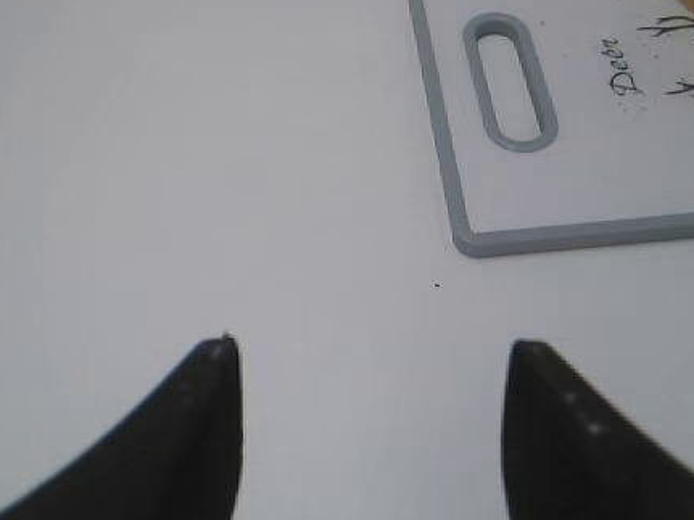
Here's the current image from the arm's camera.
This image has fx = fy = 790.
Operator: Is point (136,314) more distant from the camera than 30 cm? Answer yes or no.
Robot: yes
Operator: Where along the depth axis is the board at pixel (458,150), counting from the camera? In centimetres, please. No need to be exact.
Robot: 42 cm
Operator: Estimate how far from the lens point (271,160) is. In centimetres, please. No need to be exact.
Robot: 44 cm
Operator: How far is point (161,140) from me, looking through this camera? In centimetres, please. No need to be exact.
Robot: 45 cm
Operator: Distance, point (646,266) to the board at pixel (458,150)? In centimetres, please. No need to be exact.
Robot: 11 cm
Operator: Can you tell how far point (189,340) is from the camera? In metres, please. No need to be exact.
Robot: 0.38 m
